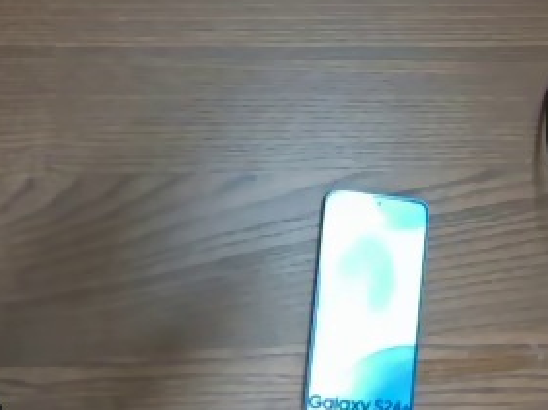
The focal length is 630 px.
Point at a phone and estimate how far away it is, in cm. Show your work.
Position in the image: (372, 245)
Opposite edges: (316, 305), (419, 314)
Span in pixels = √((419 - 316)² + (314 - 305)²) = 103 px
Actual span ≈ 7.3 cm
Distance from the camera = focal length · actual span / span in pixels = 630 · 7.3 / 103 = 44.7 cm
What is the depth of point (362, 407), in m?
0.43
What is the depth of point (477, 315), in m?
0.46
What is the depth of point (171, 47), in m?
0.45
